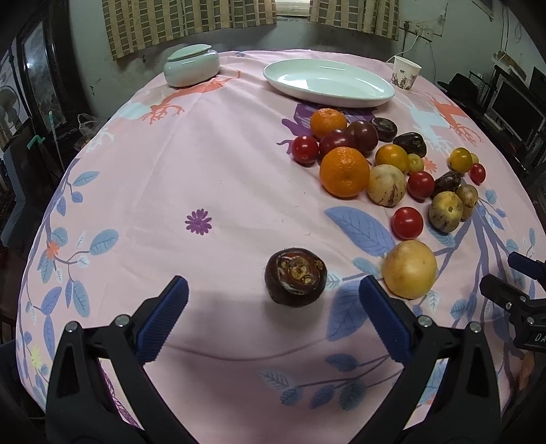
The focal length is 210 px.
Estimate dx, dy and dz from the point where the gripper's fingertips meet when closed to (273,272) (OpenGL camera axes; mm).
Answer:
(0, -1, -1)

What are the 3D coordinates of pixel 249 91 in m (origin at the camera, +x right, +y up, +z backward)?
(-0.041, 0.224, -0.328)

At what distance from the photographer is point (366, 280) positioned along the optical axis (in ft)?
0.337

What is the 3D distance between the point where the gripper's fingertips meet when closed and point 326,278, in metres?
0.039

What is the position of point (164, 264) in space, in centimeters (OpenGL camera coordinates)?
(-9.0, -4.0, -15.3)

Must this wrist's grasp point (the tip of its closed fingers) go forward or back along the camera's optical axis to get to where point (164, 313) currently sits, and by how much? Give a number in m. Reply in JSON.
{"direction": "back", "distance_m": 0.050}

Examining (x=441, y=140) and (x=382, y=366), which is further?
(x=441, y=140)

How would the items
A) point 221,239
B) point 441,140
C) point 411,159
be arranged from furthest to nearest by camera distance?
1. point 441,140
2. point 411,159
3. point 221,239

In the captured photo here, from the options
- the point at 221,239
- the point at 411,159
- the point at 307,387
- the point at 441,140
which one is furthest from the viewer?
the point at 441,140

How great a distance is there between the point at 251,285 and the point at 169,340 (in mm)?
76

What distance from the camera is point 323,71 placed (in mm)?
386

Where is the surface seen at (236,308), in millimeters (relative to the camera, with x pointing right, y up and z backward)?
(-25, -64, -135)

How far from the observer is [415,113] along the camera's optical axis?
30.6 centimetres

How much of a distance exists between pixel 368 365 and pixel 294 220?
0.130m

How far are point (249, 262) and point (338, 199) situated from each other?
0.325 feet

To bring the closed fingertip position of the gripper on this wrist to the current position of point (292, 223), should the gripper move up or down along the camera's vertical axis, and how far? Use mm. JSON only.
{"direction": "up", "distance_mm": 29}

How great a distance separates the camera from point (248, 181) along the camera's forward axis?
0.670ft

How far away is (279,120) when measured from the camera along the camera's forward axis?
26.5 centimetres

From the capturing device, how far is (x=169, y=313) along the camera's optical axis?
8.6 centimetres

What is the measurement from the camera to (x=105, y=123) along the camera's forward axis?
84.2 cm

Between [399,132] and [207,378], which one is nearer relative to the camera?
[207,378]

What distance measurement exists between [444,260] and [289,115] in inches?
10.46

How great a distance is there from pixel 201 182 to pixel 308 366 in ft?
0.619

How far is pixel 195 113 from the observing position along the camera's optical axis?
0.953 feet

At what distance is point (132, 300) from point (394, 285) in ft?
0.664

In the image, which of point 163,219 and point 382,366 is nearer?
point 382,366

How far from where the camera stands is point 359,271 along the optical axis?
0.145m
